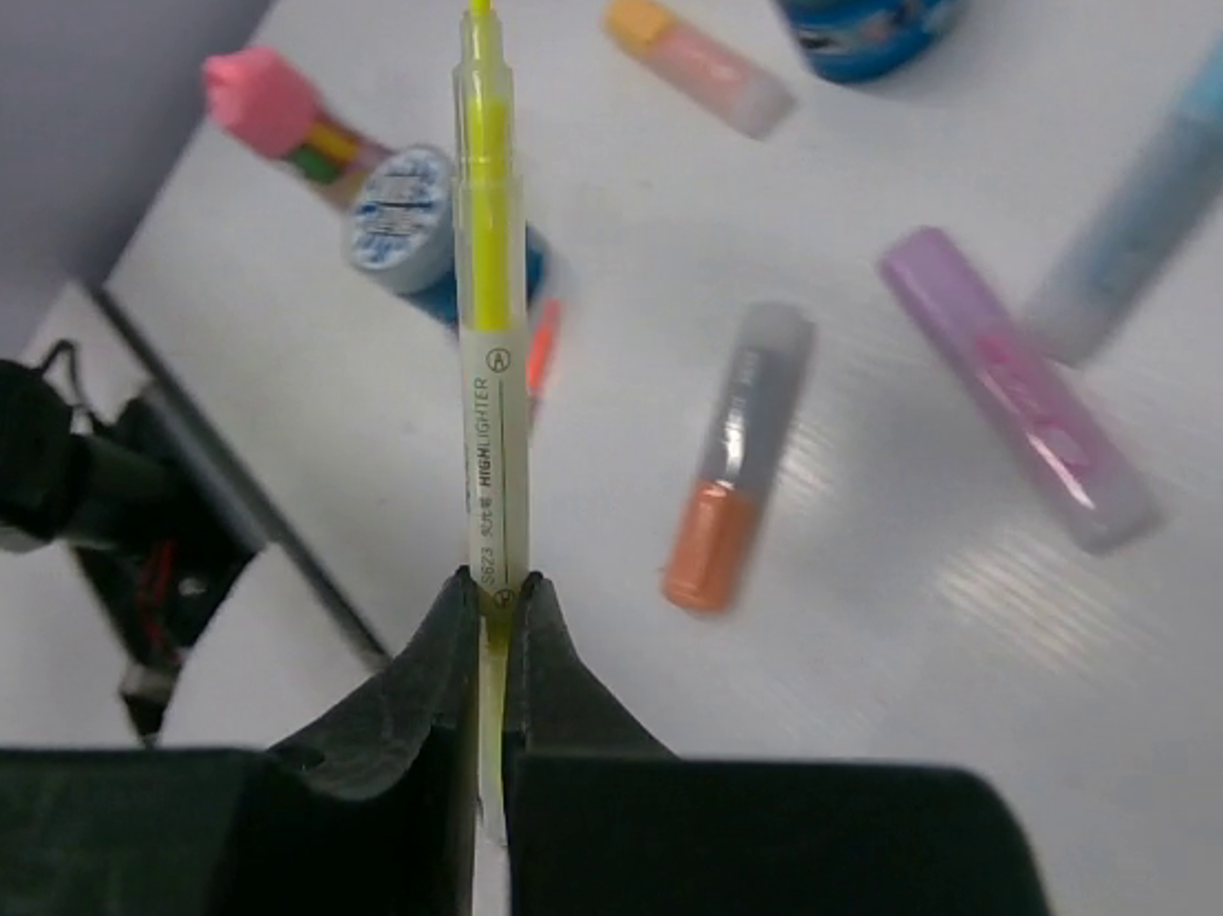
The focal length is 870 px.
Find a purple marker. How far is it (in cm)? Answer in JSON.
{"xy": [1087, 482], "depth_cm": 24.5}
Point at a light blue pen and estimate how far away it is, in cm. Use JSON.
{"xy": [1107, 270], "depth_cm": 25.9}
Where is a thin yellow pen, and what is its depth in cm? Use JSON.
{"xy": [488, 193], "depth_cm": 11.2}
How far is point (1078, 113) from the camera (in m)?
0.287
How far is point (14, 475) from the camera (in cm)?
42.2
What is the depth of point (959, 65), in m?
0.317
